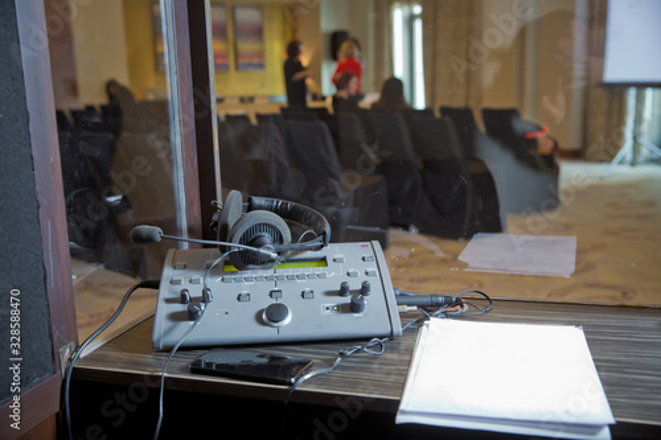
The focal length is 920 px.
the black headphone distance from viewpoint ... 1.171 m
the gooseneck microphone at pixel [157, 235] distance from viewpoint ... 1.154 m
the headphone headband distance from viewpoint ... 1.266 m
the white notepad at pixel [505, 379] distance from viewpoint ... 1.007 m
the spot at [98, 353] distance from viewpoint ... 1.117 m
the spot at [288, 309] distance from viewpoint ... 1.104 m
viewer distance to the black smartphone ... 1.039 m
